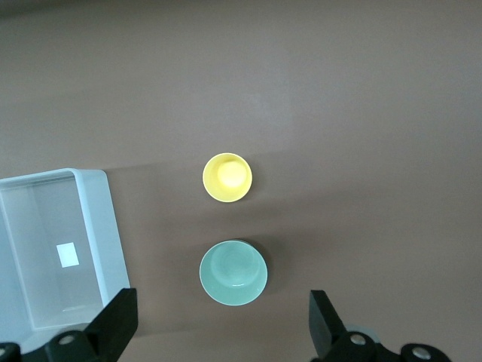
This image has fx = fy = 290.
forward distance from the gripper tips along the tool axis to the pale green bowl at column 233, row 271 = 0.381 metres
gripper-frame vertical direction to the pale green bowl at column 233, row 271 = down
